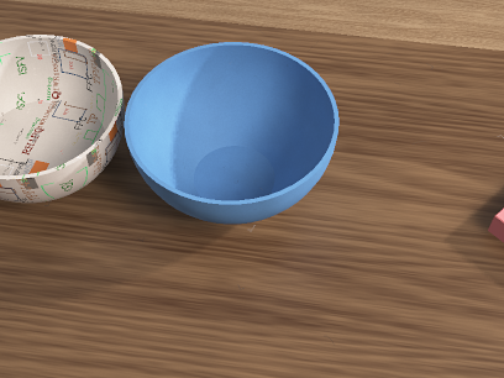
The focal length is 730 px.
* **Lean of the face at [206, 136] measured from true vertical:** 50 degrees
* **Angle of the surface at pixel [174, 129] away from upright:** 39 degrees
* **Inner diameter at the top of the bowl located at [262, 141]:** 10 centimeters
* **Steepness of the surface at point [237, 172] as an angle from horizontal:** 0 degrees
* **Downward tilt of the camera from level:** 53 degrees
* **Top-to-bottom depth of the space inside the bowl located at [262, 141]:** 5 centimeters
